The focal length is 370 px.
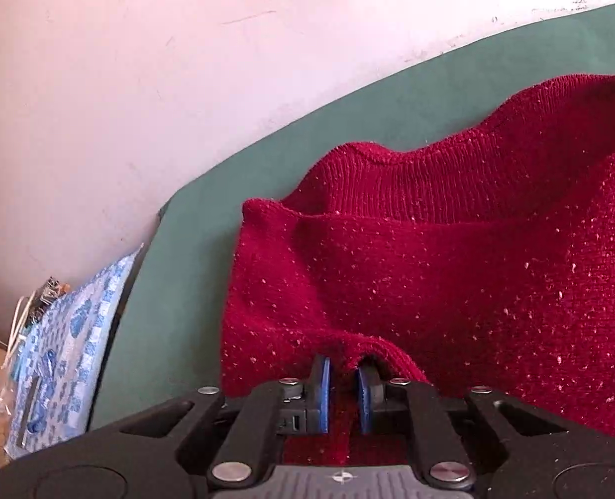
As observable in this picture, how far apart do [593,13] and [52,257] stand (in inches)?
43.20

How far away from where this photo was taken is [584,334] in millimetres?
95

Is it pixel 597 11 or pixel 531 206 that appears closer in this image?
pixel 531 206

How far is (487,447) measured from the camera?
63 millimetres

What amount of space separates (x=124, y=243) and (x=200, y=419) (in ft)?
2.364

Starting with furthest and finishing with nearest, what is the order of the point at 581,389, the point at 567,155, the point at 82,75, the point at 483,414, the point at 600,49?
the point at 82,75
the point at 600,49
the point at 567,155
the point at 581,389
the point at 483,414

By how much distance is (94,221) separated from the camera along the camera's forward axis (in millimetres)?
654

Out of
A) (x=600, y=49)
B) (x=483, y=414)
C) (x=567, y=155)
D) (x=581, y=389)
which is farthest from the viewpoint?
(x=600, y=49)

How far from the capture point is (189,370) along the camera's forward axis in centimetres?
28.1

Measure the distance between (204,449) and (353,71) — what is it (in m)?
0.389

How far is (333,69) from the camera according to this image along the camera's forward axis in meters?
0.377

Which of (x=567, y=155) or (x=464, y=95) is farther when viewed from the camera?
(x=464, y=95)

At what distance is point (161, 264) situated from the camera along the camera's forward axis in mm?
432

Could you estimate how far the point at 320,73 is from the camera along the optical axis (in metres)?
0.382

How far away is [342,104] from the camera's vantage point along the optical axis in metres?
0.382

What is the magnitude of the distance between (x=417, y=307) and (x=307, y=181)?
16.2 centimetres

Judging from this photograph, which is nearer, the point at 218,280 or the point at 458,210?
the point at 458,210

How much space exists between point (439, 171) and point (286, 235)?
3.87 inches

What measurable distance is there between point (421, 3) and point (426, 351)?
0.322 m

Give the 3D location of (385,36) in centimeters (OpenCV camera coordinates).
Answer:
(7.2, -21.6, 33.3)

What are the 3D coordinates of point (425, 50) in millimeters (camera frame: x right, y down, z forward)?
(113, -205, 335)

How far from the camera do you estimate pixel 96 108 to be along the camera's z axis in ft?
1.457

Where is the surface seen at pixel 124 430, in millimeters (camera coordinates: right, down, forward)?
(-40, 37, 67)
